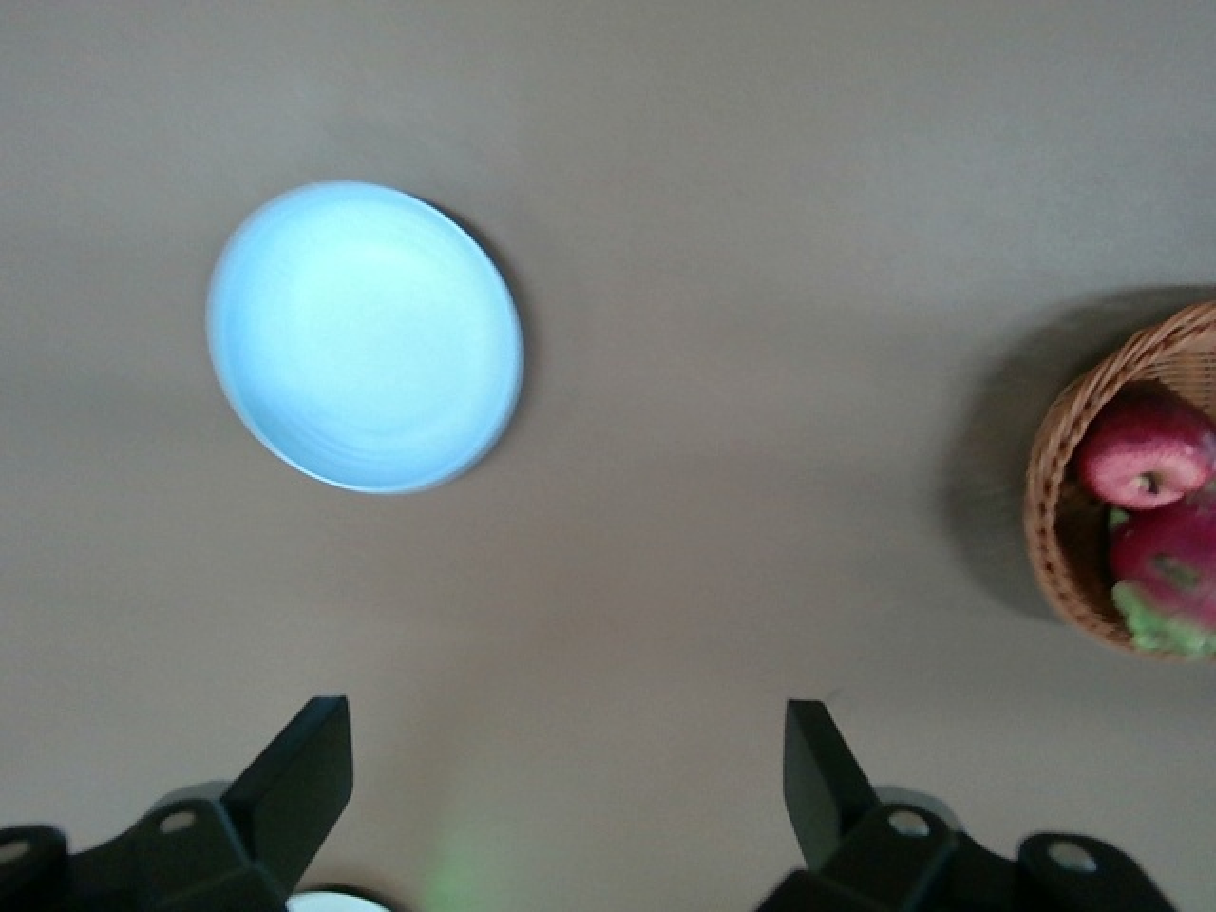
Question: Tell me the width of the blue plate at x=365, y=337 in the real world. Use cm.
Answer: 20.2 cm

